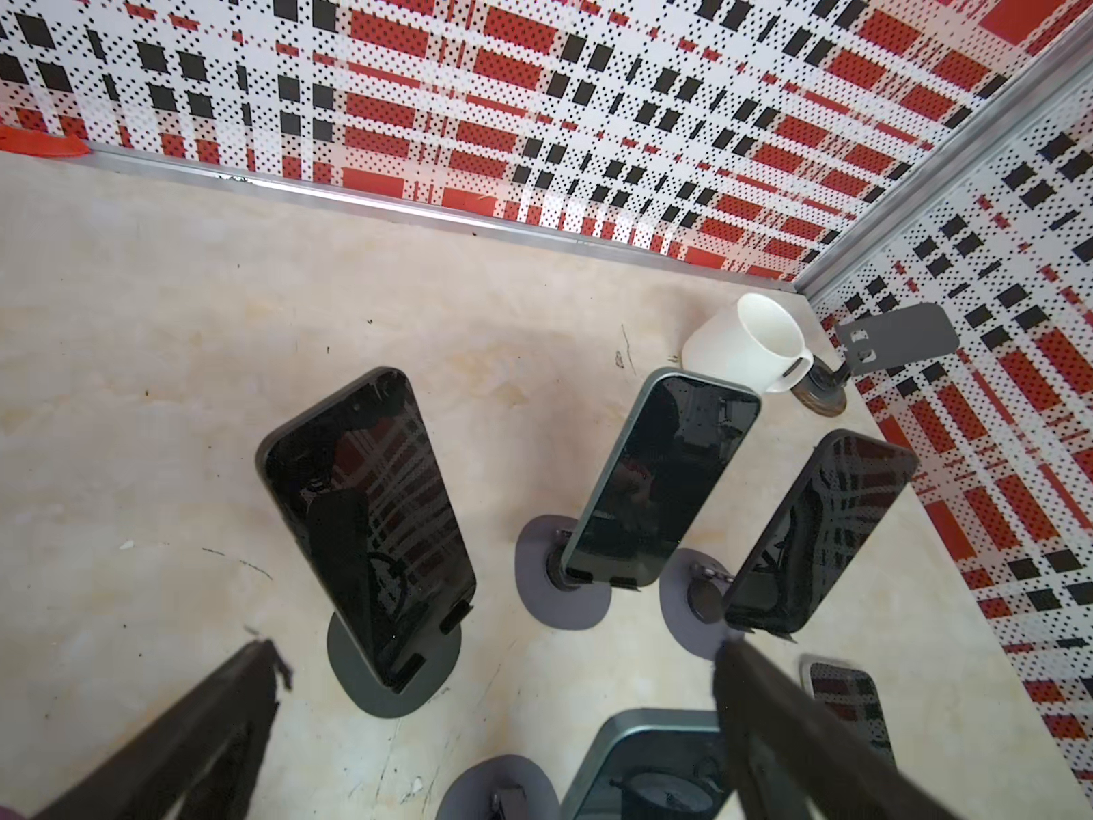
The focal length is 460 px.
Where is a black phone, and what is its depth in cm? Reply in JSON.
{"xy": [856, 473], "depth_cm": 28.6}
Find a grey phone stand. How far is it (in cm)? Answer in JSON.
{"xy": [902, 337], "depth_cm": 51.5}
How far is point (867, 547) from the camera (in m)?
0.486
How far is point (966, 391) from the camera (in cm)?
56.7
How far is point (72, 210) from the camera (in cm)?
38.0
